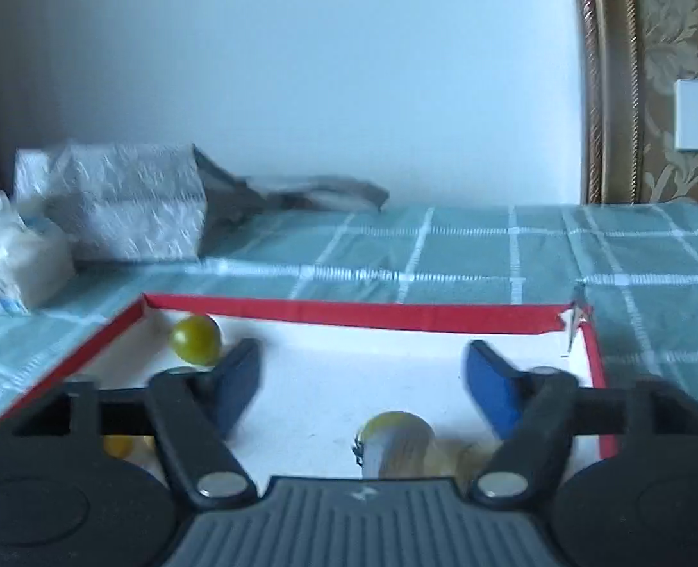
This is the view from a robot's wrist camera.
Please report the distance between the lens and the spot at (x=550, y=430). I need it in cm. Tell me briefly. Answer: 7.1 cm or so.
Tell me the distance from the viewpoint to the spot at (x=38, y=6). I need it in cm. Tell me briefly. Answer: Somewhere near 71.9 cm.
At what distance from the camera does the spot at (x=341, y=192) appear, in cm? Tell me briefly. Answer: It's about 55.2 cm away.
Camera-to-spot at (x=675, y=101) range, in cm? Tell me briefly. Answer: The depth is 46.7 cm.
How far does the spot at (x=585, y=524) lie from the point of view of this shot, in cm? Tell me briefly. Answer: The spot at (x=585, y=524) sits about 4.8 cm away.
